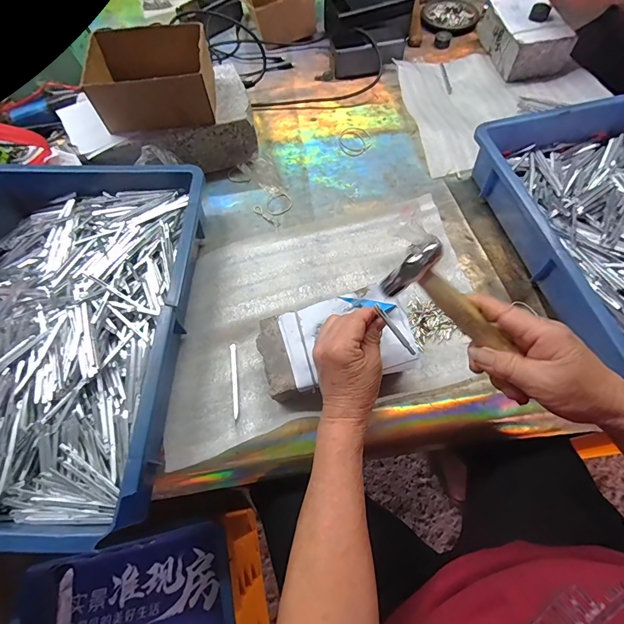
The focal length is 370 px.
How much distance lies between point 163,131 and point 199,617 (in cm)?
69.2

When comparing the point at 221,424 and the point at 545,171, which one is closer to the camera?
the point at 221,424

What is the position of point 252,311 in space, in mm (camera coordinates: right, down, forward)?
(-73, 0, 453)

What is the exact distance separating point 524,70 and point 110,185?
69.0cm

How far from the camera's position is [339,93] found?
644 mm

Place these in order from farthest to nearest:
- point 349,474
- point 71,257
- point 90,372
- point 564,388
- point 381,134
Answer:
point 381,134
point 71,257
point 90,372
point 349,474
point 564,388

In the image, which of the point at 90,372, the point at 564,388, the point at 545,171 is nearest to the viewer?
the point at 564,388

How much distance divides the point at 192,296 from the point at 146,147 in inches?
8.24

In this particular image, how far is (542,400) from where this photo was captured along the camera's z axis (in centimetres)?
26.8

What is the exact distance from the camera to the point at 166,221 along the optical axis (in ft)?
1.553

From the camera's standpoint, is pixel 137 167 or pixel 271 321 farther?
pixel 137 167

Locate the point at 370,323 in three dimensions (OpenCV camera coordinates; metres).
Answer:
(0.056, 0.011, 0.352)

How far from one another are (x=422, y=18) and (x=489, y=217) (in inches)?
18.99

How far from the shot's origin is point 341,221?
51.5 centimetres

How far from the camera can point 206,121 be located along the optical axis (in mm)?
501

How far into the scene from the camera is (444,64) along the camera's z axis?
66.8 centimetres

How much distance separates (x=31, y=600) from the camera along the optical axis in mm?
503

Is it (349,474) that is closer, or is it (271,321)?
(349,474)

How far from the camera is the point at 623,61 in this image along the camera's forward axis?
79.8 centimetres

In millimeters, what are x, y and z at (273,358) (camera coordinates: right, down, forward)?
(-42, 50, 395)

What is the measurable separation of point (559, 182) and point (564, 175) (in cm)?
2.2

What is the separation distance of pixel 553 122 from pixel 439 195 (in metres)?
0.172

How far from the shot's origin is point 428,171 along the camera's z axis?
56.0 cm
